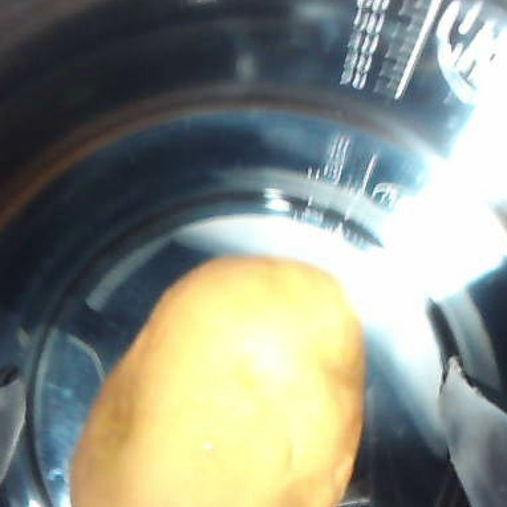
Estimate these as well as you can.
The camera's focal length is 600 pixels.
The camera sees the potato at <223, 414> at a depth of 4 inches.
